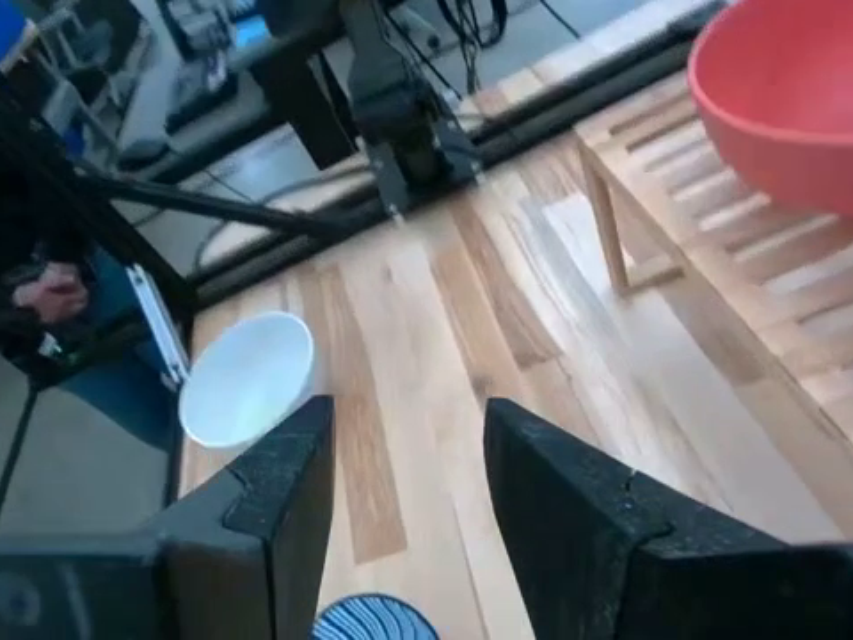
1. In the wrist view, how should the gripper be shifted to sit in line with the red bowl at (802, 63)?
Options: right: 0.221 m, down: 0.078 m | right: 0.221 m, up: 0.078 m | left: 0.221 m, up: 0.078 m | left: 0.221 m, down: 0.078 m
right: 0.221 m, up: 0.078 m
2. Distance of the red bowl at (802, 63) from the lens?
Options: 0.194 m | 0.296 m
0.296 m
